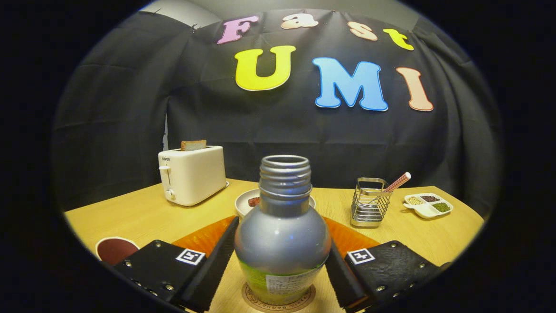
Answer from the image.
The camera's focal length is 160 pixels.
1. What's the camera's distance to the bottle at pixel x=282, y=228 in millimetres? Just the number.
80
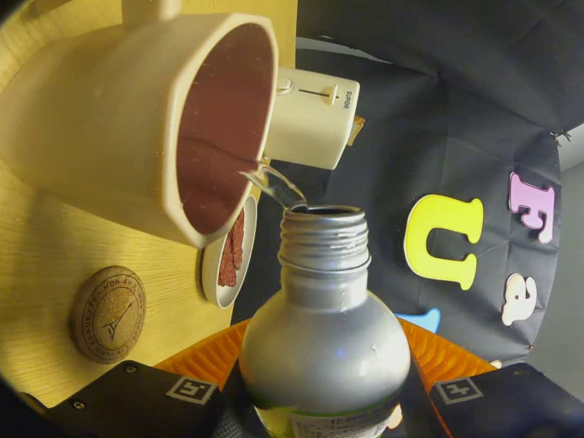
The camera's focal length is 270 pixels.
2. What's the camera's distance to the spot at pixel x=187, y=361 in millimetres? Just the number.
90
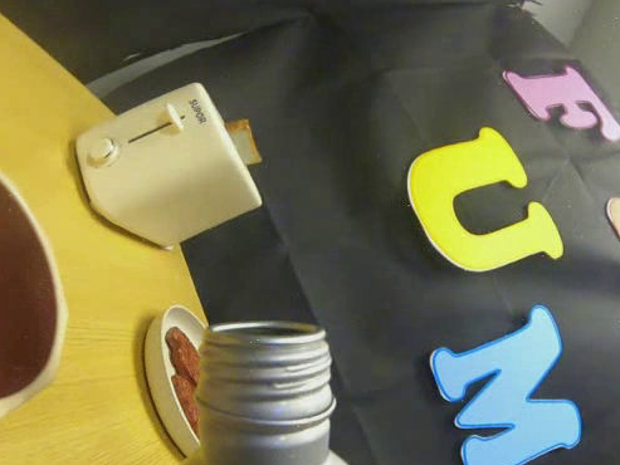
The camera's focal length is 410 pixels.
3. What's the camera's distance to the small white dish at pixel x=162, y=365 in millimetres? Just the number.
301
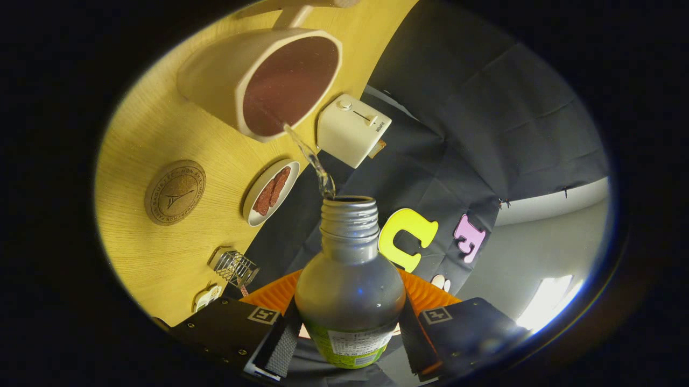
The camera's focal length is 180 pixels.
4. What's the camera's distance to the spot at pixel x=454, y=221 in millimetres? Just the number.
880
